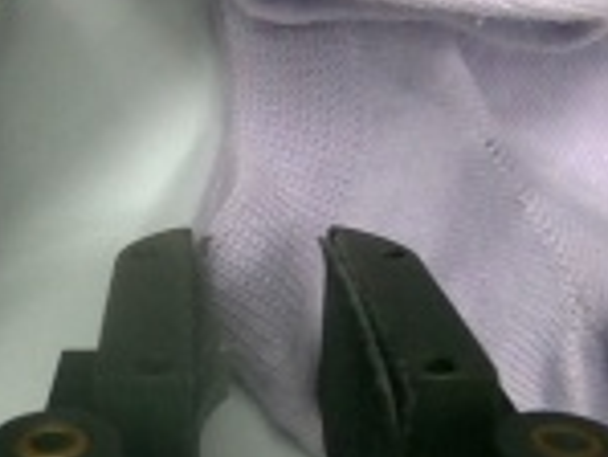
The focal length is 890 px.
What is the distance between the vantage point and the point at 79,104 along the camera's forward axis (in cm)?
11.9

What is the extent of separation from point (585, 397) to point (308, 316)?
3.0 cm

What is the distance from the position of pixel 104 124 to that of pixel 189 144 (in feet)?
0.039

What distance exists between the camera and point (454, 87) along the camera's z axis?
10.7cm

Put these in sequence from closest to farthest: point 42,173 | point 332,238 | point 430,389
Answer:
point 430,389 < point 332,238 < point 42,173

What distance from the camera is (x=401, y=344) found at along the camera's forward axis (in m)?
0.076

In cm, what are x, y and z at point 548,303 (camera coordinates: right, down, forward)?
(2.6, 0.8, 10.0)

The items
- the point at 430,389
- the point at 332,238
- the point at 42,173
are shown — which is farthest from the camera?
the point at 42,173

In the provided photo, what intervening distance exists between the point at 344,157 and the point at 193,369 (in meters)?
0.037

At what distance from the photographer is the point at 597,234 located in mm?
105

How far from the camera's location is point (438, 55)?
107 mm

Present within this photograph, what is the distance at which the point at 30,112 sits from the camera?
117 millimetres

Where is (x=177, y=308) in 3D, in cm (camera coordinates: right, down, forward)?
(-1.2, 0.7, 7.9)

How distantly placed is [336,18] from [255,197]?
0.075 feet

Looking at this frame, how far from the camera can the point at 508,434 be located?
6.9 centimetres

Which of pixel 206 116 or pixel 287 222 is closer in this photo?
pixel 287 222

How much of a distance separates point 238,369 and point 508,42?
0.161 feet

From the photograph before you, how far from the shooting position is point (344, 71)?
0.341 ft

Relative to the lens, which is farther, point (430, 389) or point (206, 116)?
point (206, 116)

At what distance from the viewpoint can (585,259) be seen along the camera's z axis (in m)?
0.102

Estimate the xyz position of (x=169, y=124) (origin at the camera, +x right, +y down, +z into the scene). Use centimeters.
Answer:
(-1.9, -1.4, 12.1)

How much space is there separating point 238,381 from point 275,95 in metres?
0.033
